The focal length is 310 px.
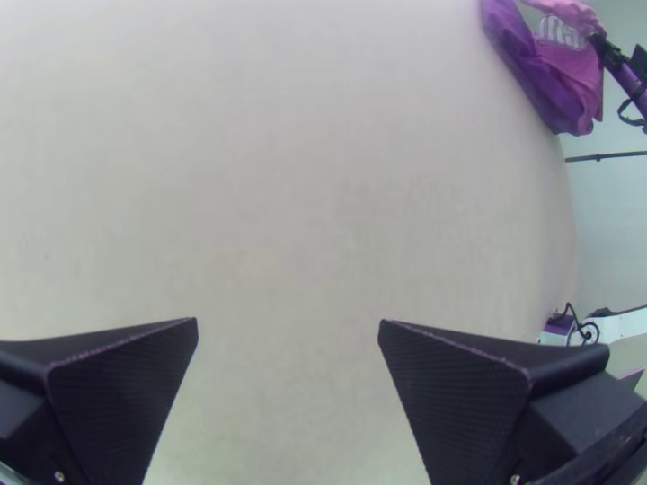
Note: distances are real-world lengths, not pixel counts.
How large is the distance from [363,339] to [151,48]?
263mm

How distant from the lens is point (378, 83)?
0.241 m

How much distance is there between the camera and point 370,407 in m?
0.242

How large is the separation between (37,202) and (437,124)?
1.089 ft

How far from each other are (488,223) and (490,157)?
8.0cm

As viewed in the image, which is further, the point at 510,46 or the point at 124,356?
the point at 510,46

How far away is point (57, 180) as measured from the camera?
0.421 feet

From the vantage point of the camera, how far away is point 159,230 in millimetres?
162

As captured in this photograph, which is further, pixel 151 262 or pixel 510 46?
pixel 510 46

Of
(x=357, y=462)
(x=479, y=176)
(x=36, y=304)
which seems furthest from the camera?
(x=479, y=176)

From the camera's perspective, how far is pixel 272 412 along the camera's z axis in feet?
0.649

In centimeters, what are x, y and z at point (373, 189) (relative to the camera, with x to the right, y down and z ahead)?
(3.9, -4.0, 23.6)

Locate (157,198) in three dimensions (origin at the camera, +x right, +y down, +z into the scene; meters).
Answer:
(-0.096, -0.026, 0.161)

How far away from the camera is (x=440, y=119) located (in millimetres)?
281

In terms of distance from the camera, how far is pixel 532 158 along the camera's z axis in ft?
1.325

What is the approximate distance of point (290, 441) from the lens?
0.205 m

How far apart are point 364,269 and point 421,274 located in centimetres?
6.5

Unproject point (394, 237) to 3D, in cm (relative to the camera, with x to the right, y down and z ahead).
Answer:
(5.7, -0.4, 24.6)

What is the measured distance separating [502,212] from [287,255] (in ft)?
0.947

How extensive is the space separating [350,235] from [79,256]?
0.181 meters

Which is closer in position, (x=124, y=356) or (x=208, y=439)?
(x=124, y=356)

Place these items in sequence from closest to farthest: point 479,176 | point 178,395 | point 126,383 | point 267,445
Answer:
point 126,383 → point 178,395 → point 267,445 → point 479,176

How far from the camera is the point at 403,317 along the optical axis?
0.255 meters
